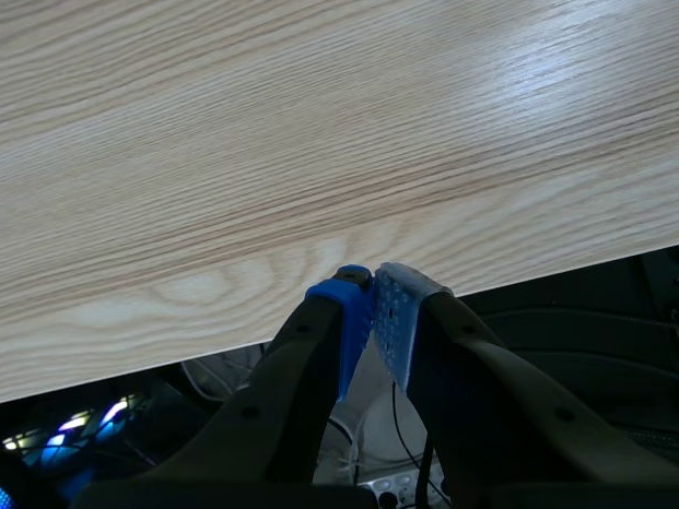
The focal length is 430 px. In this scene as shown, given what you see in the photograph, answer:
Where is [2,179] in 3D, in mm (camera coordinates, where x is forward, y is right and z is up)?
(210, -166, 37)

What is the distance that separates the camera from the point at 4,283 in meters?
0.205

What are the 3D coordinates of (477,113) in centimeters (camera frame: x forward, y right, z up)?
(16.6, 5.3, 5.5)

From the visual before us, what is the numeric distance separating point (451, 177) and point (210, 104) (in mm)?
109

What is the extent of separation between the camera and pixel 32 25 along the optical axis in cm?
21.3

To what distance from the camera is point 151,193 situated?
7.57 inches

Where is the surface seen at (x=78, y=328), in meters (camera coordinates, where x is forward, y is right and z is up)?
(0.194, -0.119, -0.034)

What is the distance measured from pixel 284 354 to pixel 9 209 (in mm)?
204

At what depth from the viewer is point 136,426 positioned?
85.3 cm

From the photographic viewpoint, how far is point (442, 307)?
89 mm

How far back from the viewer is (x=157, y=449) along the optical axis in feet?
2.583

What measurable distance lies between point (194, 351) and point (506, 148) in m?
0.150

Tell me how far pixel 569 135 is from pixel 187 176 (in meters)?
0.155

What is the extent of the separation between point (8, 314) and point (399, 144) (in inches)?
7.81

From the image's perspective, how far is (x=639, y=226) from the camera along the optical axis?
0.498 feet

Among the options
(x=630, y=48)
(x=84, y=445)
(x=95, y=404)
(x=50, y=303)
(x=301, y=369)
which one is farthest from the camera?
(x=95, y=404)

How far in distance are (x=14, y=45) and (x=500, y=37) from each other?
23.0cm

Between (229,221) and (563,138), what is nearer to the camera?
(563,138)

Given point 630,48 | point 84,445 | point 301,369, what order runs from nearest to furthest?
point 301,369, point 630,48, point 84,445

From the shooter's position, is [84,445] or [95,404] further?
[95,404]

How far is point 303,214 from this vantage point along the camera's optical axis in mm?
177

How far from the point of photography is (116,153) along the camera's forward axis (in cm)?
19.8

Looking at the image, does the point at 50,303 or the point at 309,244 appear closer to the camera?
the point at 309,244
